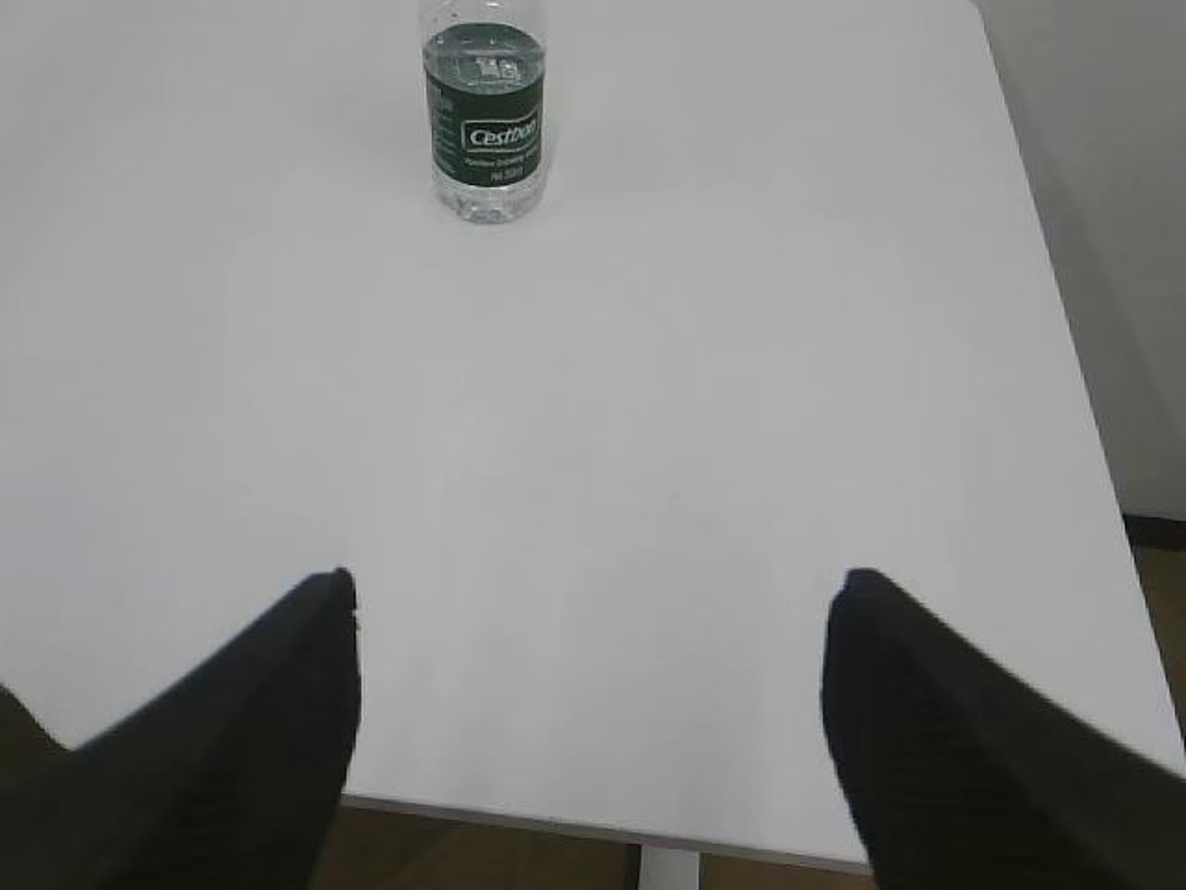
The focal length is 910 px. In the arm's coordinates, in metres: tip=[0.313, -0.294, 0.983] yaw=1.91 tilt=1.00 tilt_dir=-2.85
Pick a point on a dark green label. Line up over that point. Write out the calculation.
Dark green label: at (488, 138)
Where the gripper would land: (535, 842)
Offset right in the picture ≈ -0.028 m
Offset up in the picture ≈ 0.307 m
Picture right, in the arm's axes = (cos(yaw), sin(yaw)) = (cos(1.91), sin(1.91)) = (-0.333, 0.943)
Picture up, in the arm's axes = (-sin(yaw), cos(yaw)) = (-0.943, -0.333)
Move = offset right × picture right + offset up × picture up = -0.028 × (-0.333, 0.943) + 0.307 × (-0.943, -0.333) = (-0.280, -0.129) m
Goal = tip + move = (0.313, -0.294) + (-0.280, -0.129) = (0.033, -0.423) m
Distance to move = √((-0.280)² + (-0.129)²) = 0.308 m
Lined up to begin with (within 0.02 m)? 0.308 ≥ 0.02, so no
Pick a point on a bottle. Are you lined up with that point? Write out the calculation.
Bottle: at (484, 45)
Where the gripper would land: (535, 842)
Offset right in the picture ≈ -0.030 m
Offset up in the picture ≈ 0.317 m
Picture right, in the arm's axes = (cos(yaw), sin(yaw)) = (cos(1.91), sin(1.91)) = (-0.333, 0.943)
Picture up, in the arm's axes = (-sin(yaw), cos(yaw)) = (-0.943, -0.333)
Move = offset right × picture right + offset up × picture up = -0.030 × (-0.333, 0.943) + 0.317 × (-0.943, -0.333) = (-0.289, -0.134) m
Goal = tip + move = (0.313, -0.294) + (-0.289, -0.134) = (0.024, -0.428) m
Distance to move = √((-0.289)² + (-0.134)²) = 0.319 m
Lined up (within 0.02 m)? 0.319 ≥ 0.02, so no
